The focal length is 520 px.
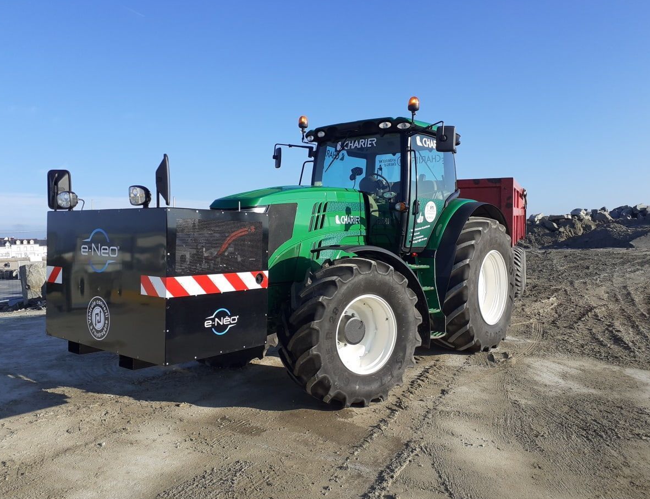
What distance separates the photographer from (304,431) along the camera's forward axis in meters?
3.75

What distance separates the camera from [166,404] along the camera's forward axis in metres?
4.33

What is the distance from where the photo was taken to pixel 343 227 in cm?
486

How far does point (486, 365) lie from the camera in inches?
215

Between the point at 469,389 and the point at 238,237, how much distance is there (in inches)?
99.7

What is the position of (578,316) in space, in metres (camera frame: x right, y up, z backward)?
(3.80, -1.01, -7.79)

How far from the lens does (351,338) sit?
13.6 ft

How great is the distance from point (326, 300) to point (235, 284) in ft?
2.16

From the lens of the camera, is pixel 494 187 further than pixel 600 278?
No

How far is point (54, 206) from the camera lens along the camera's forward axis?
4.20 m

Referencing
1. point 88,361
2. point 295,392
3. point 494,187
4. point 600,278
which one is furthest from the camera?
point 600,278

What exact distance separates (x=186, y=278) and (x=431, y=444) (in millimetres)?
1987

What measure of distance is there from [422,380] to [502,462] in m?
1.68

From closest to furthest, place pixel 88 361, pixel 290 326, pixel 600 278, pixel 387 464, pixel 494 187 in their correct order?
pixel 387 464
pixel 290 326
pixel 88 361
pixel 494 187
pixel 600 278

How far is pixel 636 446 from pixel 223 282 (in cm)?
300

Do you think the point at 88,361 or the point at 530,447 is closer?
the point at 530,447

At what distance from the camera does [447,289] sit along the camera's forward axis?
5.41 meters

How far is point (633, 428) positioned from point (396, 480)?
76.8 inches

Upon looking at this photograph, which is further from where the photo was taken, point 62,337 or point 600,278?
point 600,278

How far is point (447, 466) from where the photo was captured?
3.22 m

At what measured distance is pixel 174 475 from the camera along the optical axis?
3.12 m

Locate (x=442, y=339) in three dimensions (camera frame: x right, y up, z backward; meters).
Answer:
(1.29, -0.98, -5.71)

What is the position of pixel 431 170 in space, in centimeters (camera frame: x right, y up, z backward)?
(118, 87, -573)
